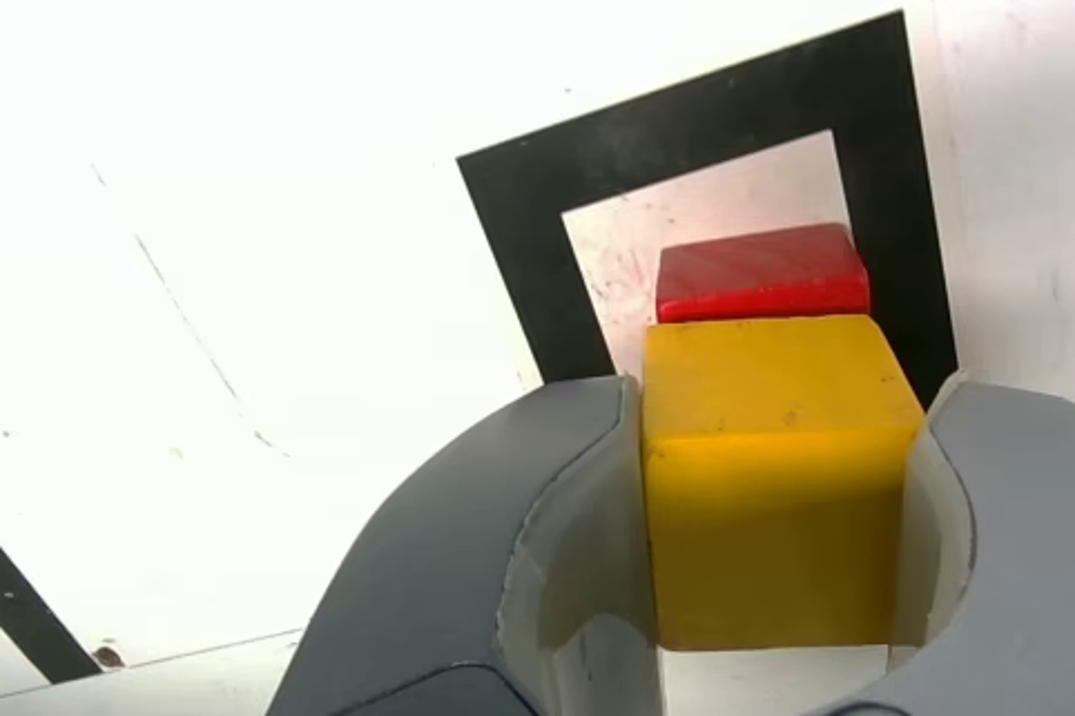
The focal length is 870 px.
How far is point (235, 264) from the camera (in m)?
0.204
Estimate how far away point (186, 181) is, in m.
0.196
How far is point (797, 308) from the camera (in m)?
0.155
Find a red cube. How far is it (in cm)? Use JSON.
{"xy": [763, 273], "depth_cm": 16.4}
